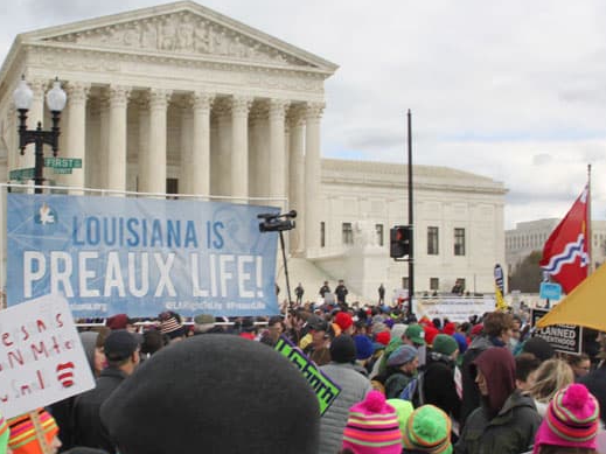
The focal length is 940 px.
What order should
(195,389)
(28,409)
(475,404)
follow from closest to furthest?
(195,389)
(28,409)
(475,404)

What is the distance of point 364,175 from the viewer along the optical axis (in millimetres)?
70627

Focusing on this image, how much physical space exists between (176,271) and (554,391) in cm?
600

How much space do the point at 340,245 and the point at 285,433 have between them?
2631 inches

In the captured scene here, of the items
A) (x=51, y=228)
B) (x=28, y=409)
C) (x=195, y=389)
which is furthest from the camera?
(x=51, y=228)

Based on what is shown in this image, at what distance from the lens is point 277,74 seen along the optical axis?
5945cm

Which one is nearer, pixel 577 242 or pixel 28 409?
pixel 28 409

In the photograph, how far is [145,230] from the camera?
35.8 ft

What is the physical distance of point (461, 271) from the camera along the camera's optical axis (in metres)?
73.7

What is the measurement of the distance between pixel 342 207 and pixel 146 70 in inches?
788

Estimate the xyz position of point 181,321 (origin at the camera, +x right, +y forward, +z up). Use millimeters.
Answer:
(-1436, 11095, -1122)

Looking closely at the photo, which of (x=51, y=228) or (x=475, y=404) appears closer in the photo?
(x=475, y=404)

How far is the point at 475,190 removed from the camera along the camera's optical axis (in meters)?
75.9

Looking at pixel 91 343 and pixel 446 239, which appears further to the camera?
pixel 446 239

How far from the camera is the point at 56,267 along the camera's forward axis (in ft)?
33.8

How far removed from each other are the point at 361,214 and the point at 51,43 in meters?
27.2

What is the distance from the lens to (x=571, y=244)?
1399cm

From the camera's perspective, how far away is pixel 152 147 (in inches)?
2185

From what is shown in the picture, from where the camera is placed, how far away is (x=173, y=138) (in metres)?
63.2

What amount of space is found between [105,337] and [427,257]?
6709 centimetres

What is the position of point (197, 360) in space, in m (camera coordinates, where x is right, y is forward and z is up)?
(-0.18, 1.61, -0.23)

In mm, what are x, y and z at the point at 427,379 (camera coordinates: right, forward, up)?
(984, 7642, -1215)

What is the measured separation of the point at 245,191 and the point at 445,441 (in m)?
53.8
